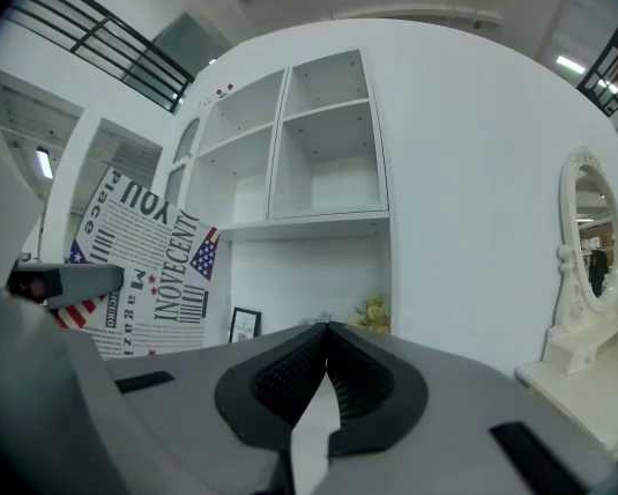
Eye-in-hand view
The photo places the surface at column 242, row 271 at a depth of 781 millimetres.
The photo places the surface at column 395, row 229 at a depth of 308 millimetres.
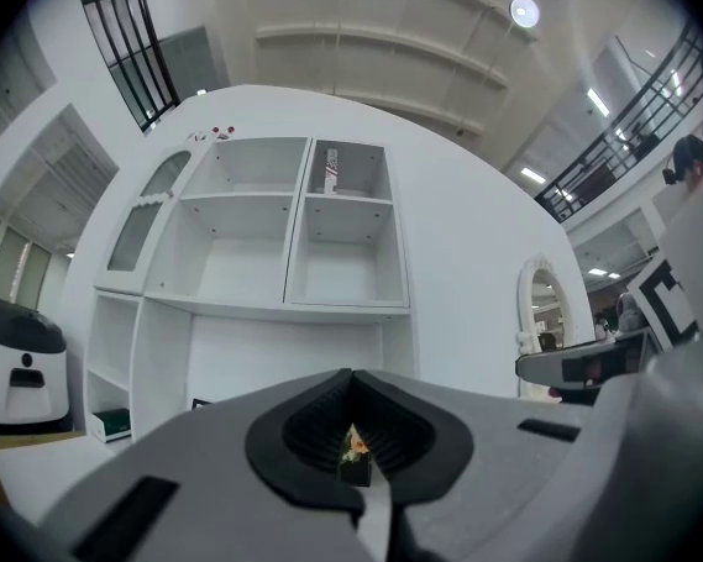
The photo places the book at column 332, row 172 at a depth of 559 millimetres.
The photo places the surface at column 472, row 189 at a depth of 1036 millimetres.
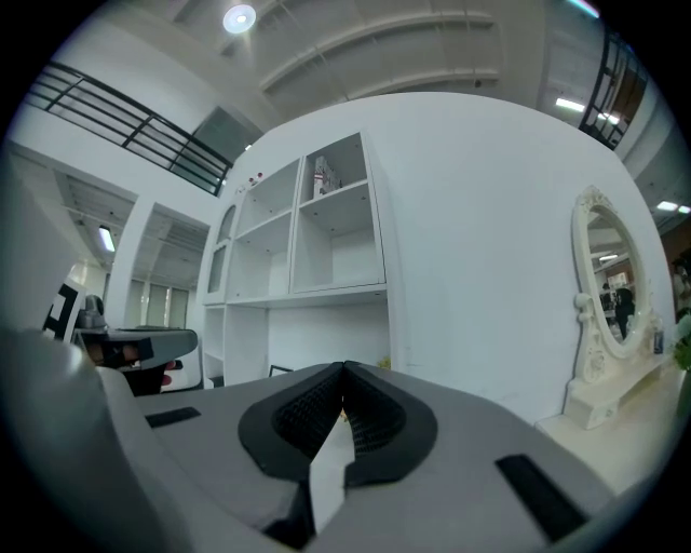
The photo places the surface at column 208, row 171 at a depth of 1836 millimetres.
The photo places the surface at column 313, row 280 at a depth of 570 millimetres.
